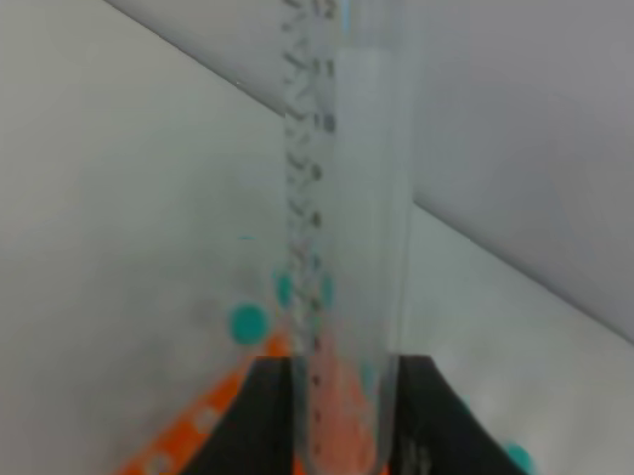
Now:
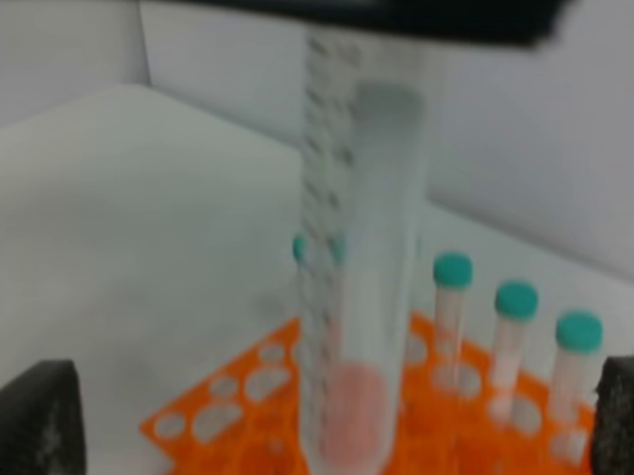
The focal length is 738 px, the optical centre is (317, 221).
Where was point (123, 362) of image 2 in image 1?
[27, 373]
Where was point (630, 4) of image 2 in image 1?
[590, 37]
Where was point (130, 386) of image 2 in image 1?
[35, 405]
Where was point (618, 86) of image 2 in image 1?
[563, 113]
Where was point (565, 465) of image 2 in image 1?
out of view
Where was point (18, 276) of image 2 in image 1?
out of view
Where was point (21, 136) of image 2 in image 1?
out of view
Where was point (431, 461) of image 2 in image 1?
out of view
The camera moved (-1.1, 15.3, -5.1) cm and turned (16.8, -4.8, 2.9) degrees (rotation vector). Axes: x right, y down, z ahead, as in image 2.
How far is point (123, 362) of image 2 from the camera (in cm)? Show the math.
In image 1: (27, 373)
Lens distortion: small
Without the rotation = (27, 373) rotated by (-16.8, 4.8, -2.9) degrees = (82, 627)
Shift in y = 627 − 362 = 265 px
Pixels from centre = 627 − 221 = 406 px
Depth = (focal length × move down − pixels from centre × move ahead) / shift = (738 × 15.3 − 406 × (-5.1)) / 265 = (11291.4 − (-2070.6)) / 265 = 13362 / 265 = 50.4 cm
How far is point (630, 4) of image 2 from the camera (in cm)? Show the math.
In image 1: (590, 37)
Lens distortion: small
Without the rotation = (590, 37) rotated by (-16.8, 4.8, -2.9) degrees = (649, 240)
Shift in y = 240 − 4 = 236 px
Pixels from centre = 240 − 221 = 19 px
Depth = (focal length × move down − pixels from centre × move ahead) / shift = (738 × 15.3 − 19 × (-5.1)) / 236 = (11291.4 − (-96.9)) / 236 = 11388.3 / 236 = 48.3 cm
